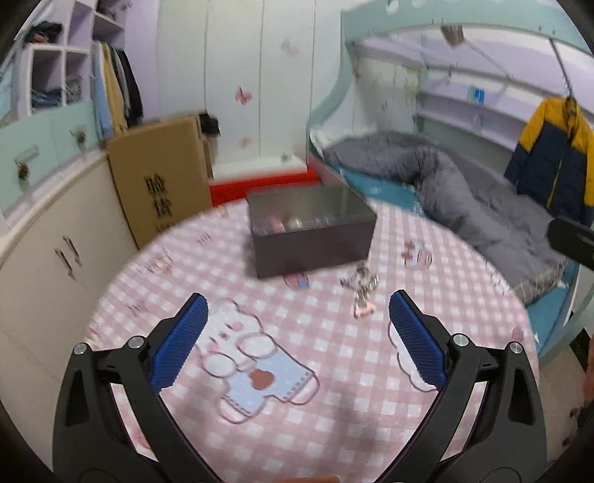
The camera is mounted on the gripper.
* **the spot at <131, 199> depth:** 0.878 meters
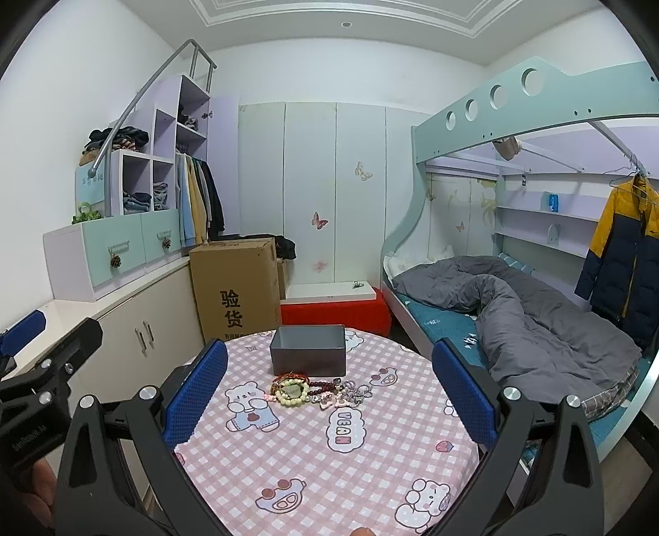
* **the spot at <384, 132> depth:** 1.779 meters
